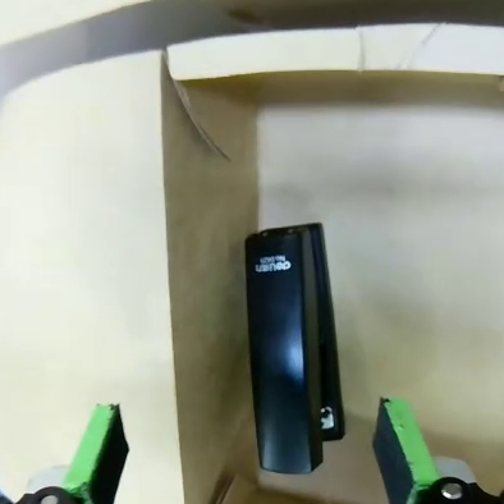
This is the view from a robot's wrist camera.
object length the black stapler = 5 in
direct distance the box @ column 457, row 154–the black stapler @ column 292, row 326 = 4 in
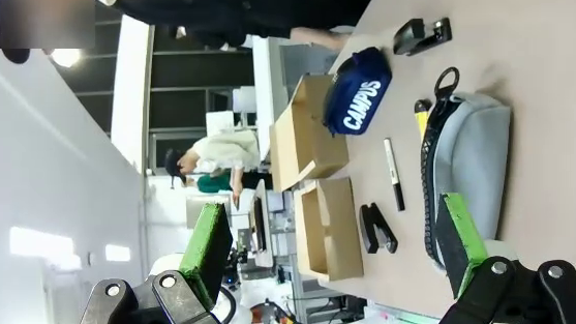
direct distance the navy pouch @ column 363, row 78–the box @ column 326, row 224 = 14 in
